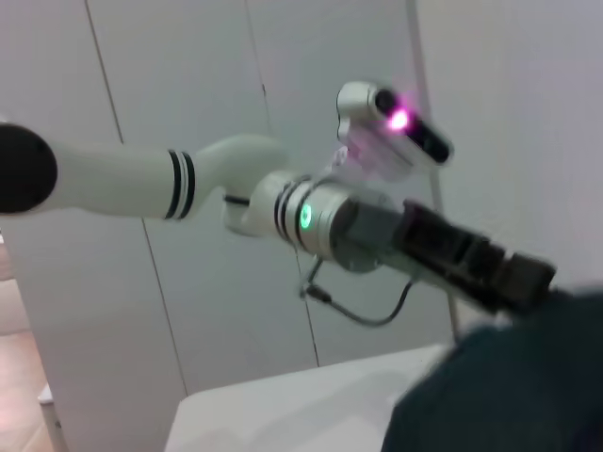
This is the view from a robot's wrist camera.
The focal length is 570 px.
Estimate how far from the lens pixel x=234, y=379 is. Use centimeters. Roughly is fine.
Approx. 141 centimeters
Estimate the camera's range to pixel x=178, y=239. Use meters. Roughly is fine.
Approx. 1.33 meters
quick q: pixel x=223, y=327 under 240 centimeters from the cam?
Yes
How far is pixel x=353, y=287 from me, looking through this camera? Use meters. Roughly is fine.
Approx. 1.34 meters
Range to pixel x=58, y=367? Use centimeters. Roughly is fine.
Approx. 143 centimeters
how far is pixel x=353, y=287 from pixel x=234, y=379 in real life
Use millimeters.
Approx. 379 millimeters
